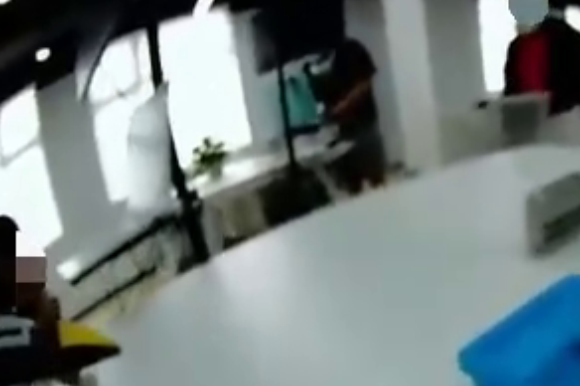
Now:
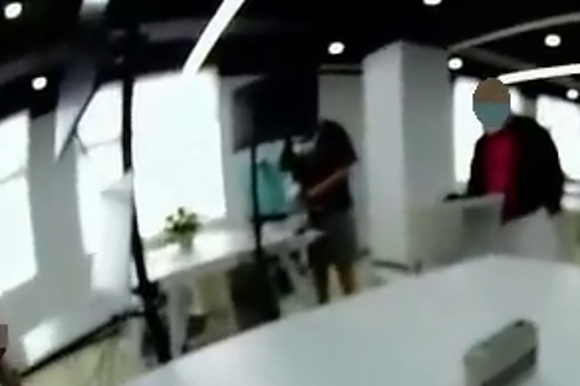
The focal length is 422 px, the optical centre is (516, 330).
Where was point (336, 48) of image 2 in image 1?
out of view
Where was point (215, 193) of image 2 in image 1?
[239, 124]
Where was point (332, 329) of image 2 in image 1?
[378, 210]
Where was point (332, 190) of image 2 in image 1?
[359, 103]
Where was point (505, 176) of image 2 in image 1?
[541, 75]
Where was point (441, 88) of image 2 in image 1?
[465, 1]
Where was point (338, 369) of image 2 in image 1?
[390, 237]
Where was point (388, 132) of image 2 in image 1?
[413, 46]
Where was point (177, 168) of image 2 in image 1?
[199, 101]
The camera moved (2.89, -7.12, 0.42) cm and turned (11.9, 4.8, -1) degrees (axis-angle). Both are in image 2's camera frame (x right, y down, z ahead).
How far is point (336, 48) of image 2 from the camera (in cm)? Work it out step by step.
Match in image 1: out of view, so can't triangulate
Depth by eye ≈ 336.2 cm
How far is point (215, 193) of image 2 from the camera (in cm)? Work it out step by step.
Match in image 1: (239, 124)
Lens distortion: too large to triangulate
Depth by eye ≈ 332.2 cm
